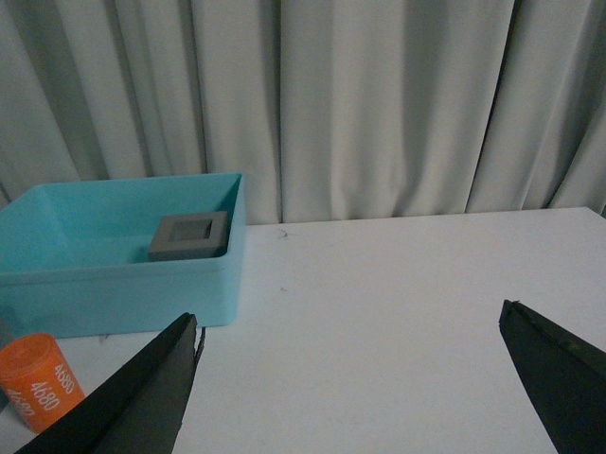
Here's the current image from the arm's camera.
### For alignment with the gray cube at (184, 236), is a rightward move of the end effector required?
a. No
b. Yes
a

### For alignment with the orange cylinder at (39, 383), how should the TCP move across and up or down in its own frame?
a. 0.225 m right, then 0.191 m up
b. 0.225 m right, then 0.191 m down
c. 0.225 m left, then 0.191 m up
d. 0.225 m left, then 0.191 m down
d

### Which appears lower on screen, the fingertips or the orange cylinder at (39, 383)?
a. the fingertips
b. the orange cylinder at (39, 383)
b

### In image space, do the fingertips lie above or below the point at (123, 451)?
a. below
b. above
b

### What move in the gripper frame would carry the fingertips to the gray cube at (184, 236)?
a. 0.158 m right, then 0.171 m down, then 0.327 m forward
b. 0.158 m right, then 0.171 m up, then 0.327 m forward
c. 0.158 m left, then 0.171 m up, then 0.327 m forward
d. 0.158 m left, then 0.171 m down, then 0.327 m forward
d

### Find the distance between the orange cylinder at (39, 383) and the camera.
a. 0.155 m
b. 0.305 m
b

